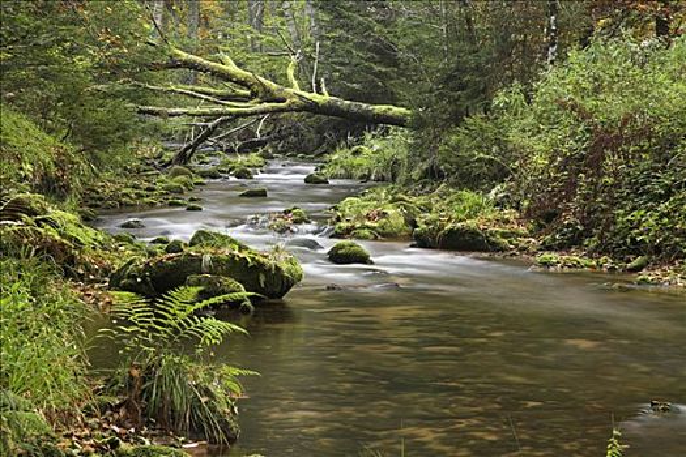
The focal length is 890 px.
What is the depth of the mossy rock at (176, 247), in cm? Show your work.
Edges: (166, 246), (184, 246)
Physical size ≈ 23.7 cm
Apparent size = 184 - 166 = 18 px
Distance = focal length * physical size / apparent size = 890 * 23.7 / 18 = 1171.8 cm
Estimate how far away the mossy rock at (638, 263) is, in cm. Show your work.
Edges: (626, 271), (648, 256)
Physical size ≈ 39.9 cm
Apparent size = sqrt((648 - 626)^2 + (271 - 256)^2) = 27 px
Distance = focal length * physical size / apparent size = 890 * 39.9 / 27 = 1315.2 cm
